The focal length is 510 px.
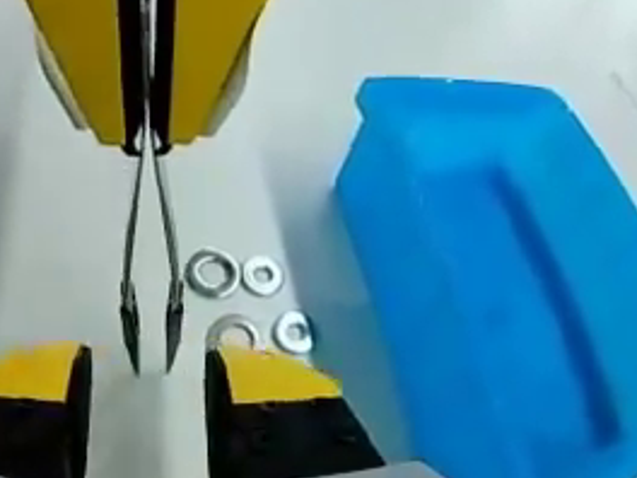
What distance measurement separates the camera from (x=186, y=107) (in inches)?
2.65

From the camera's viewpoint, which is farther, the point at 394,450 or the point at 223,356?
the point at 394,450

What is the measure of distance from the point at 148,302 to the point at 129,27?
119 mm

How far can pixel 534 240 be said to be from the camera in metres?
0.24

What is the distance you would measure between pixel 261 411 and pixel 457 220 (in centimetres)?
16.5

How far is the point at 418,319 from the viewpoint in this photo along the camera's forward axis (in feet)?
0.54

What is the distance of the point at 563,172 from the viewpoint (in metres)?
0.23

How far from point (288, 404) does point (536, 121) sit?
202 millimetres

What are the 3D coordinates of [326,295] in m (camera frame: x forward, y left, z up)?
(0.190, -0.004, -0.021)

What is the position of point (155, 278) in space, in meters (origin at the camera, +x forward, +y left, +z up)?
(0.170, 0.055, -0.015)

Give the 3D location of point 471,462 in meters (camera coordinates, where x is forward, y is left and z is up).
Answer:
(0.136, -0.049, -0.066)

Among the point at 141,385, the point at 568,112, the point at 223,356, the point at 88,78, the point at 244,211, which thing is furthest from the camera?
the point at 568,112

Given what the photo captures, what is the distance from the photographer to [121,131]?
6.6 cm

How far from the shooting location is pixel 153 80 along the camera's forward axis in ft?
0.22

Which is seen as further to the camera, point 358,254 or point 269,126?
point 269,126

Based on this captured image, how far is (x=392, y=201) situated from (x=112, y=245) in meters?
0.10

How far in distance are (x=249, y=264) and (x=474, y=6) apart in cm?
33.4

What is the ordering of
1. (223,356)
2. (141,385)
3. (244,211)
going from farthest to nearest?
(244,211) → (141,385) → (223,356)

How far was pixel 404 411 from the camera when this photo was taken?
0.568ft

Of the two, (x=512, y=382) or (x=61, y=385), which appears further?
(x=512, y=382)

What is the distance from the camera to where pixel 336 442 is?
82 millimetres

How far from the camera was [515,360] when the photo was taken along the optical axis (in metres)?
0.20

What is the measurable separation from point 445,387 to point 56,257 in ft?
0.44
